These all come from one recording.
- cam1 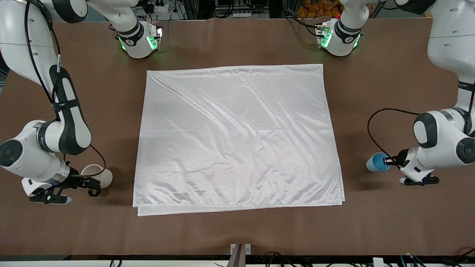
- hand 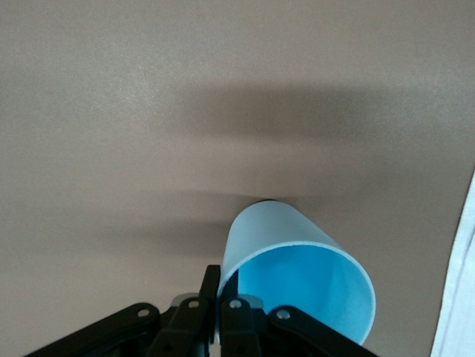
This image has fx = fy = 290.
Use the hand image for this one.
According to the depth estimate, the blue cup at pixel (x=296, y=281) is 199 mm from the camera.
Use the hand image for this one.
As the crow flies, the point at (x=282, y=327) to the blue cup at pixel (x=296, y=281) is 101 mm.
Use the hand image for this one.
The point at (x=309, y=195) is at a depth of 205 mm.
